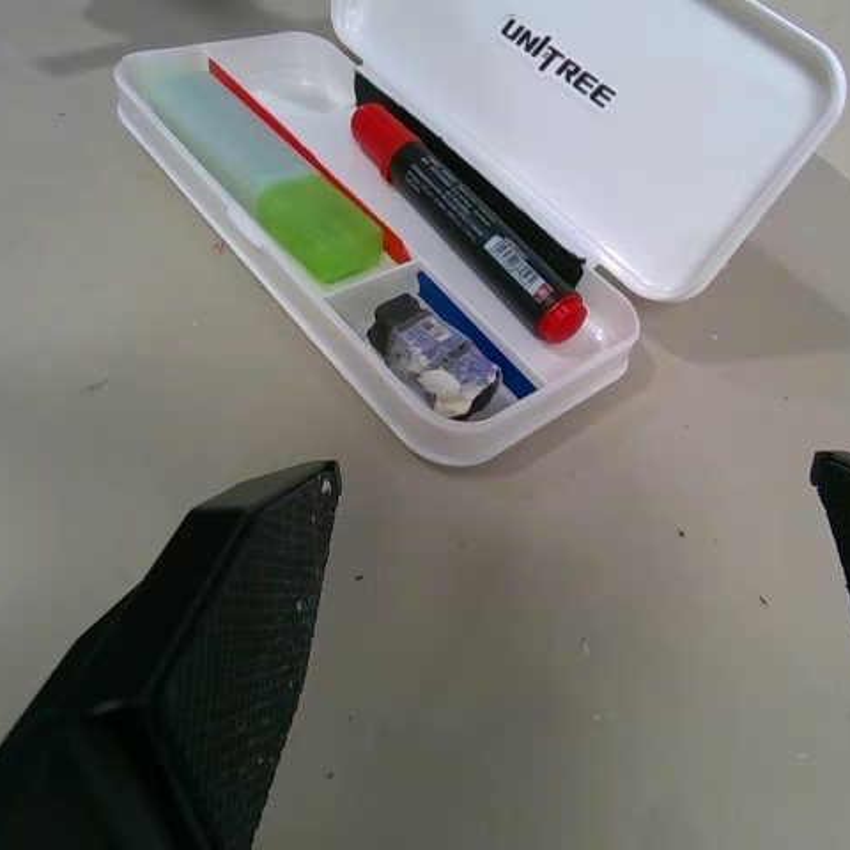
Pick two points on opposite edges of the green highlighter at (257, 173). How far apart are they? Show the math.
True span ≈ 2.7 cm
Edge pixels: (234, 198), (286, 144)
Apparent span = √((286 - 234)² + (198 - 144)²) = 75 px
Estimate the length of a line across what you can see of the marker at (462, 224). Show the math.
True span ≈ 1.8 cm
Edge pixels: (447, 240), (483, 204)
Apparent span = √((483 - 447)² + (240 - 204)²) = 51 px
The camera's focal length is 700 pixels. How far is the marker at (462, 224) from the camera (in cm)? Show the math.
Depth = focal length × true span / apparent span = 700 × 1.8 / 51 = 24.7 cm
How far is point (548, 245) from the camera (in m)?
0.25
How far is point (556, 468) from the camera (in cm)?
21.1
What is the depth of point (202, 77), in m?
0.26
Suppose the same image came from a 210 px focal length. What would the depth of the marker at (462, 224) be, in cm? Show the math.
Depth = focal length × true span / apparent span = 210 × 1.8 / 51 = 7.4 cm
